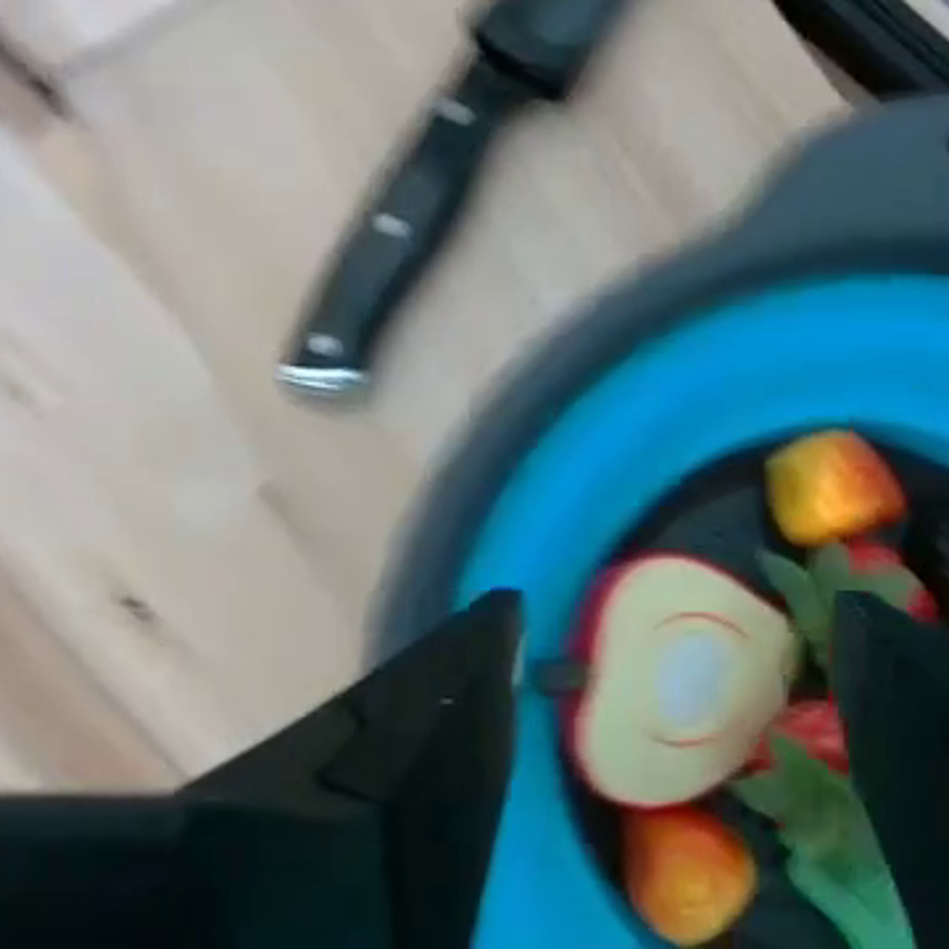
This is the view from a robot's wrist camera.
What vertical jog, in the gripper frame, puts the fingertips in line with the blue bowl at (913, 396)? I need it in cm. 0.3 centimetres up in the tool frame.
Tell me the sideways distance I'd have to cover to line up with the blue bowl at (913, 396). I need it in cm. 6.3 centimetres right or so.
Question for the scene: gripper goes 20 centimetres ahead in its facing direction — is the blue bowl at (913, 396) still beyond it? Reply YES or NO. NO
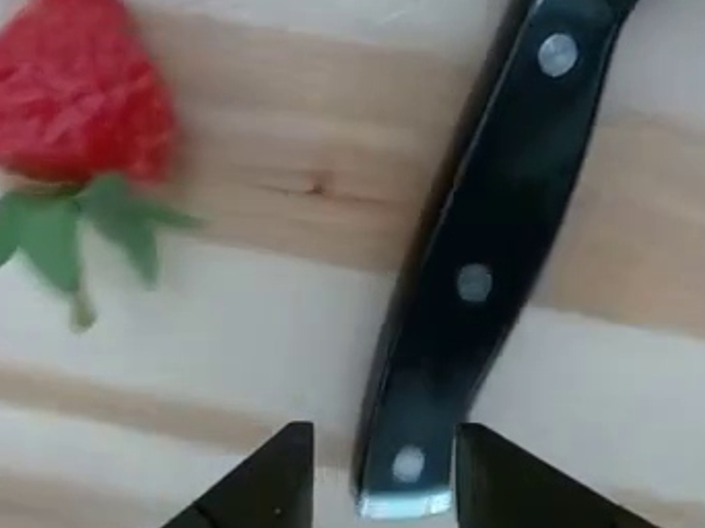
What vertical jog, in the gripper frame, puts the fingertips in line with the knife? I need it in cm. 3.3 centimetres up in the tool frame.
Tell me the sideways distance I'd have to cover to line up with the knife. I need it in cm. 1.7 centimetres right or so.
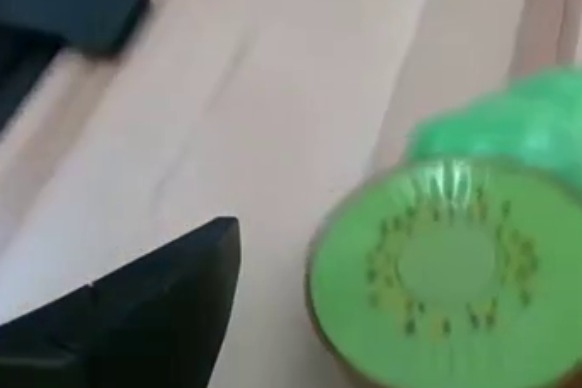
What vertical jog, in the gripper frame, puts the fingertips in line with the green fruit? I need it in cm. 2.0 centimetres up in the tool frame.
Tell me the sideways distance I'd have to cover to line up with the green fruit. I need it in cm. 3.0 centimetres right or so.
